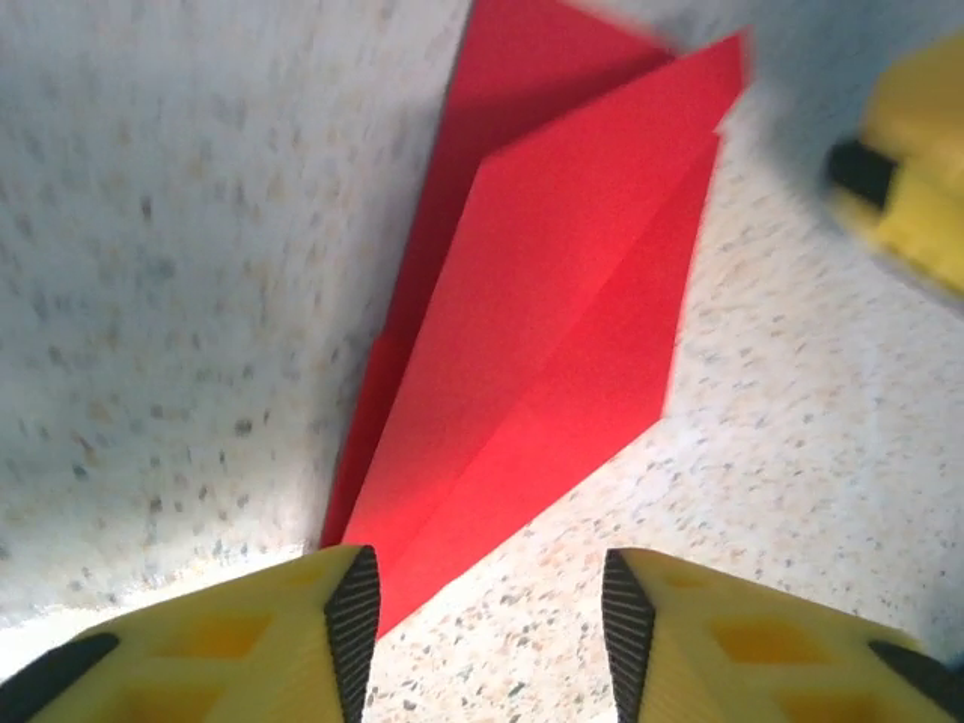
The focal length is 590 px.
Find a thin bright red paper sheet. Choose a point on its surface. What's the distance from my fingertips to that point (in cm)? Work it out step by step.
Where the fingertips would meet: pixel (489, 576), depth ≈ 9.3 cm
Thin bright red paper sheet: pixel (520, 362), depth ≈ 14.7 cm
Ahead = object depth - fingertip depth = 14.7 - 9.3 = 5.4 cm
Right of the fingertips ≈ 0.8 cm
Down from the fingertips ≈ -3.4 cm
Straight-line distance = sqrt(ahead^2 + right^2 + down^2) = sqrt(5.4^2 + 0.8^2 + (-3.4)^2) = 6.4 cm
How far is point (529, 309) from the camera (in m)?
0.144
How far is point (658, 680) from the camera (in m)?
0.076
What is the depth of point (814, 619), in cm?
6.8
